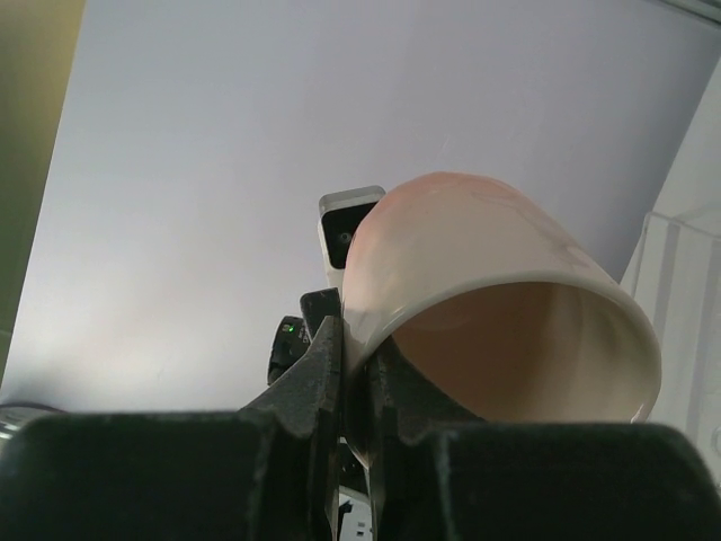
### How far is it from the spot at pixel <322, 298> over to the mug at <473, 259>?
roughly 14.0 centimetres

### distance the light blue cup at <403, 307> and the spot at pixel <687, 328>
No light blue cup in view, so I can't say.

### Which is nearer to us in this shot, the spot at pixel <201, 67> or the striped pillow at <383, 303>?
I can't see the striped pillow here.

